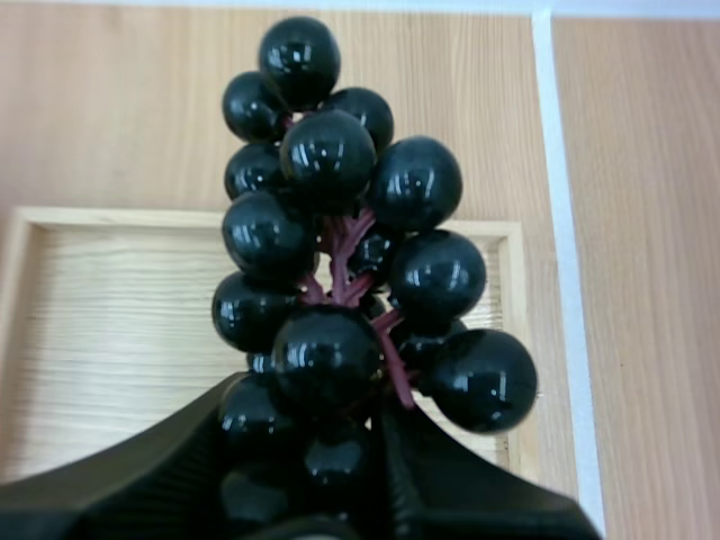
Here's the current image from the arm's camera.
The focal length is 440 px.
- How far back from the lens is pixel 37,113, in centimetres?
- It's 26.0 centimetres away.
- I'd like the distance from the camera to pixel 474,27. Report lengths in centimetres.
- About 27.9 centimetres.
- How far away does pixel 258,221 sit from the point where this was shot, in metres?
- It's 0.095 metres away.
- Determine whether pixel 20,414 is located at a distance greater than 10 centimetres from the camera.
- Yes
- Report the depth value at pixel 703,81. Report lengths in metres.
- Pixel 703,81 sits about 0.275 metres away.
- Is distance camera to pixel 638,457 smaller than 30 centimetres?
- Yes
